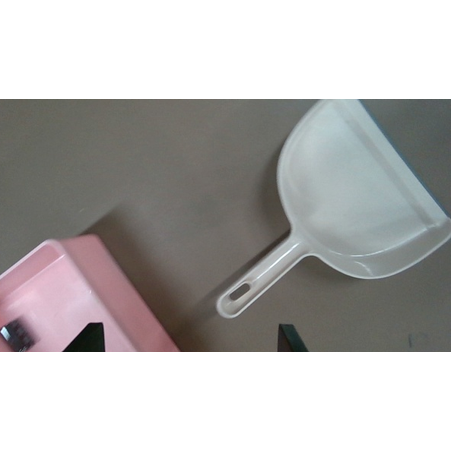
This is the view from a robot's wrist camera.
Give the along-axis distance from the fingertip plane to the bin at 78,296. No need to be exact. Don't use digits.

twenty-eight centimetres

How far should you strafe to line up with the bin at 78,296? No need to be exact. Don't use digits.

nineteen centimetres left

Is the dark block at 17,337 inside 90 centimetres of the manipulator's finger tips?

yes

